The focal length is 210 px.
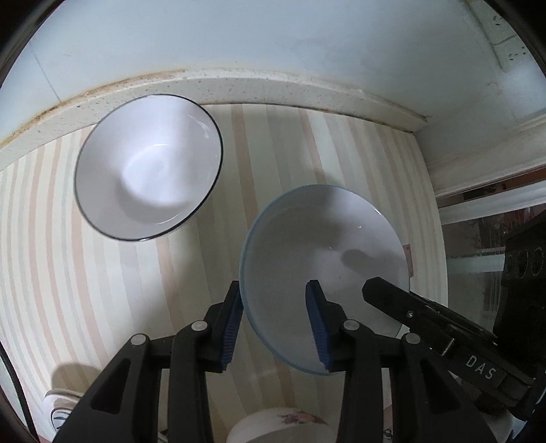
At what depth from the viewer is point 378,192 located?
0.853ft

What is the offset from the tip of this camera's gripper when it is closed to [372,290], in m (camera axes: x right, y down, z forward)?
(0.068, 0.006, 0.000)

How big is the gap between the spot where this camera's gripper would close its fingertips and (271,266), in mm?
13

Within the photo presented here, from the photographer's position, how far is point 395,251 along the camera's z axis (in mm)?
135

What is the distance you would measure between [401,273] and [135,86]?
0.286 metres

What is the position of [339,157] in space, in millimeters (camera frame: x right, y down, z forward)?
(82, -94, 245)

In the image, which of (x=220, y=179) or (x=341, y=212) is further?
(x=220, y=179)

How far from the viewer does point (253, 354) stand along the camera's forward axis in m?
0.180

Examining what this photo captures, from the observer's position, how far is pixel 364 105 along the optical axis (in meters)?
0.245

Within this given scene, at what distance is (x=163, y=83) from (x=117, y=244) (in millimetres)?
162

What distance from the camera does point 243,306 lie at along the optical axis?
0.100 meters

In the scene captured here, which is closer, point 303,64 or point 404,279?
point 404,279

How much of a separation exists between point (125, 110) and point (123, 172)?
0.067m

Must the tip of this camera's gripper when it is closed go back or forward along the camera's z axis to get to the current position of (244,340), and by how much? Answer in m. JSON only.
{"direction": "forward", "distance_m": 0.050}

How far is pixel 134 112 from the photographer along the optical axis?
0.390ft

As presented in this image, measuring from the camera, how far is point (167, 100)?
0.415ft

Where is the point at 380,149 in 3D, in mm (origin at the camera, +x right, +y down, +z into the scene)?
(165, -128, 277)

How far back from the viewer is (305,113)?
23.8cm

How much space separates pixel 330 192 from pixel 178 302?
0.156 m

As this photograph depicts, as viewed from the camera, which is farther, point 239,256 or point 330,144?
point 330,144

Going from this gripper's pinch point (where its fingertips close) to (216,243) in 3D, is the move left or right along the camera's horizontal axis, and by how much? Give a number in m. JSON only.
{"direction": "left", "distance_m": 0.052}

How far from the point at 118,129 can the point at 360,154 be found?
282 mm

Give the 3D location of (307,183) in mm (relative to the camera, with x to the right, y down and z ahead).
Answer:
(36, -53, 224)

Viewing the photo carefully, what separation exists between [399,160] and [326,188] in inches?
9.91

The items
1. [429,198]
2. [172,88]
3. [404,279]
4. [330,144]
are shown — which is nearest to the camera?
[404,279]

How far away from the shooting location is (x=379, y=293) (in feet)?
0.411

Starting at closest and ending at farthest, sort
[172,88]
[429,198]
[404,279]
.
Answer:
[404,279] < [172,88] < [429,198]
